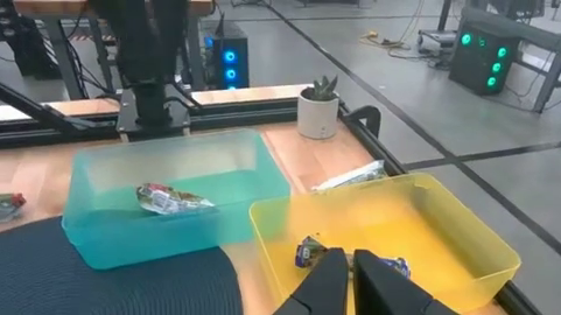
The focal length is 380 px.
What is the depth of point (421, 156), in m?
2.411
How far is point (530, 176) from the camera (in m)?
2.303
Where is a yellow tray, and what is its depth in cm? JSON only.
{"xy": [397, 216], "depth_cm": 53.5}
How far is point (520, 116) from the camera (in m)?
3.030
